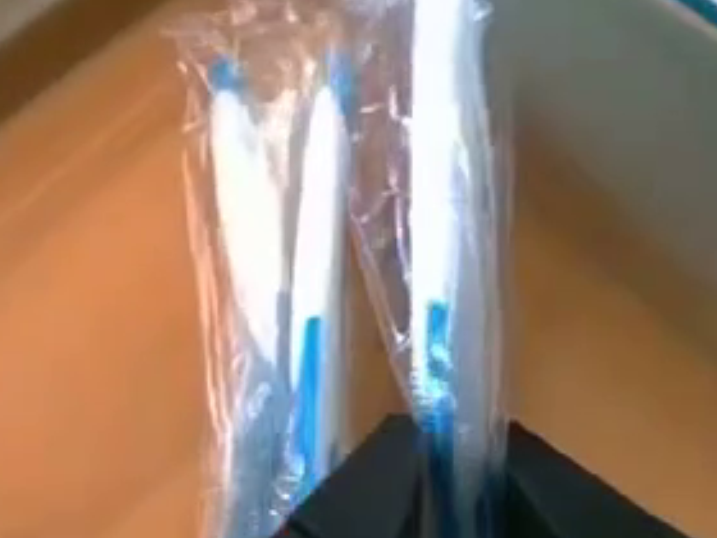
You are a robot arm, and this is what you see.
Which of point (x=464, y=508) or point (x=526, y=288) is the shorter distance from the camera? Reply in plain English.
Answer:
Going with point (x=464, y=508).
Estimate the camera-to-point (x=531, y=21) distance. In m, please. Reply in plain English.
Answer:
About 0.154 meters from the camera.
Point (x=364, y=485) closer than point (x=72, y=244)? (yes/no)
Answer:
Yes
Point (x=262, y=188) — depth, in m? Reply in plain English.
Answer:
Depth: 0.157 meters.
